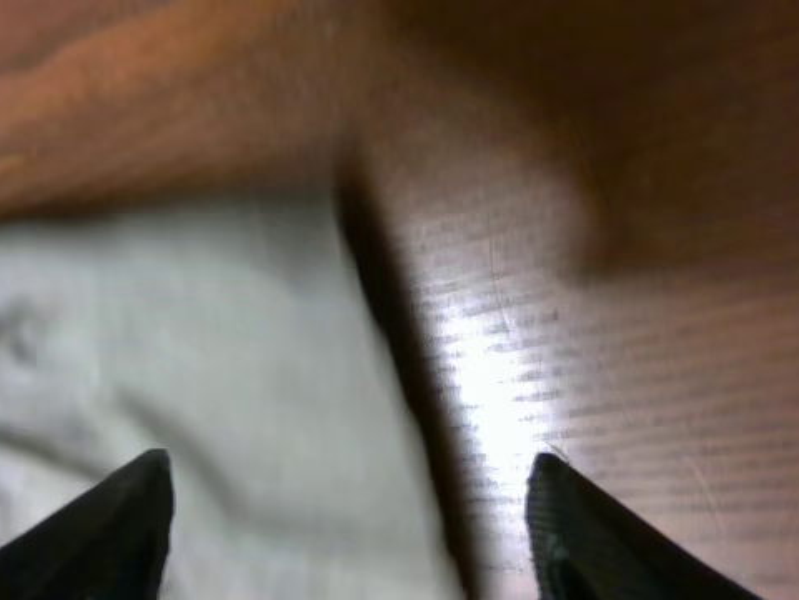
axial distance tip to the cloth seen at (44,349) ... 3.9 inches
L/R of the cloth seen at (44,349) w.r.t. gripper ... Left
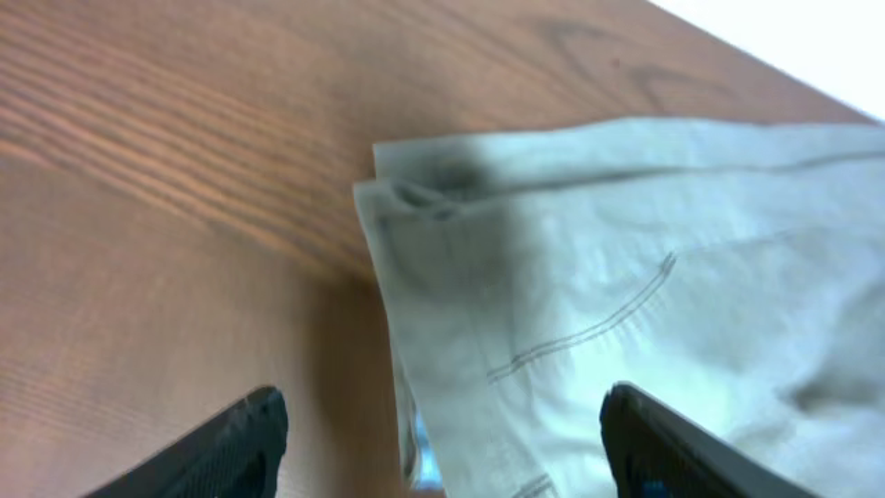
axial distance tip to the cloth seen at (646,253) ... 8.1 inches
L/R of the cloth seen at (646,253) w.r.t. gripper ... Right
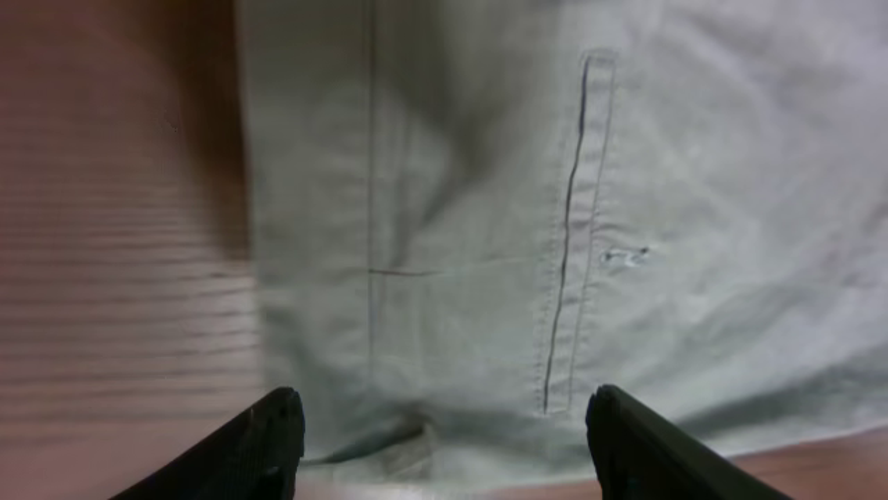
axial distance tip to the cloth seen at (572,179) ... 3.6 inches
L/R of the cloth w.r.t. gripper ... Right
